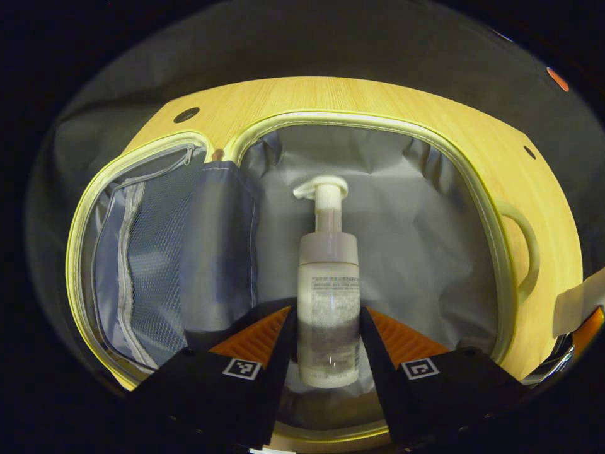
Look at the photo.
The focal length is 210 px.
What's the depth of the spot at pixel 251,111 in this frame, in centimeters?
It's roughly 28.2 cm from the lens.
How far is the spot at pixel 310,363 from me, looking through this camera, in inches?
It's about 4.2 in away.
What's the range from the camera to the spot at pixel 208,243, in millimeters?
114 mm.
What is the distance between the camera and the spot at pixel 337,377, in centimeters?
9.7 cm.
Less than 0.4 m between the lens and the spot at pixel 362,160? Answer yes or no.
yes
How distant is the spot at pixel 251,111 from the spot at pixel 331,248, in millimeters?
Roughly 302 mm in a straight line.
